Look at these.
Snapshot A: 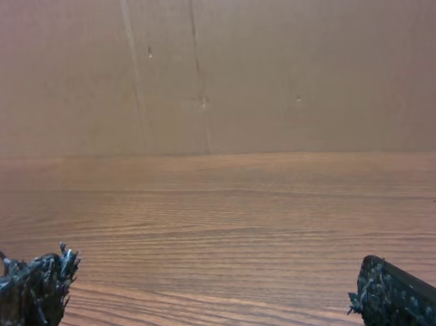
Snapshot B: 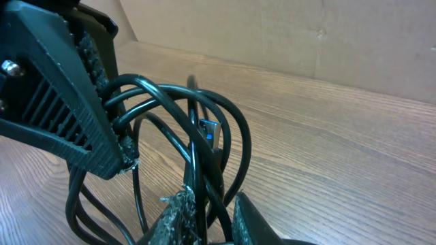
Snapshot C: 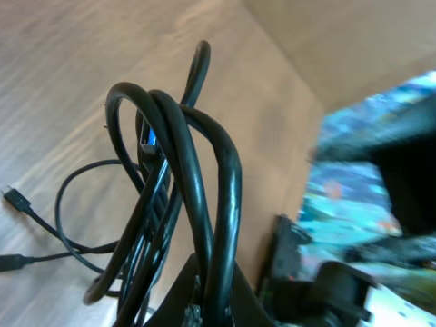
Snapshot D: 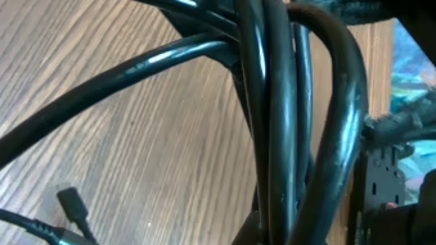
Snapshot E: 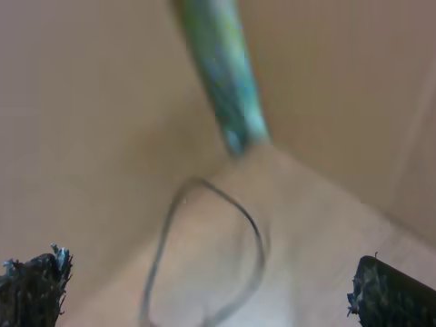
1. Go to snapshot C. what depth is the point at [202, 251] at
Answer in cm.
7.0cm
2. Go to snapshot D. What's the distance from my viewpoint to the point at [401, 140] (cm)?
13.3cm
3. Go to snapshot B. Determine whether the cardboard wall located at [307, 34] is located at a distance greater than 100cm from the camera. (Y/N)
N
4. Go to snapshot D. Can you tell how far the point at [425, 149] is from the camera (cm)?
127.0cm
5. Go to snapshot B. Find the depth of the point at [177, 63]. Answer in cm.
78.3cm
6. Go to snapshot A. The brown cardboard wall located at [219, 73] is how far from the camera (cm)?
58.9cm
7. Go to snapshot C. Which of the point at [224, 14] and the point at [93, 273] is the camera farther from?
the point at [224, 14]
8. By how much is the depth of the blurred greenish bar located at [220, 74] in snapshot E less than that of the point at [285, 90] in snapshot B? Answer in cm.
15.6cm
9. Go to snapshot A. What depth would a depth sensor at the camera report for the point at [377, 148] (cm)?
58.3cm
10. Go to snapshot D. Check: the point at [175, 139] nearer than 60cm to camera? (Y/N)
Y
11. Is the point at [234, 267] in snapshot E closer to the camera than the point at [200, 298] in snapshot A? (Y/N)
N
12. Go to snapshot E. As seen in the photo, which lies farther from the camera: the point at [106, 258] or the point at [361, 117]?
the point at [106, 258]
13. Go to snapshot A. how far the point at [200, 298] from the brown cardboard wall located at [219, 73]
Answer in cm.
42.6cm
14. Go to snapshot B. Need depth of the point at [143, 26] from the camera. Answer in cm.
92.8cm
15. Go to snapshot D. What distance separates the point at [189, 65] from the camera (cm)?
46.2cm
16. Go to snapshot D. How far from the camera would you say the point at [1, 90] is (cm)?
36.9cm
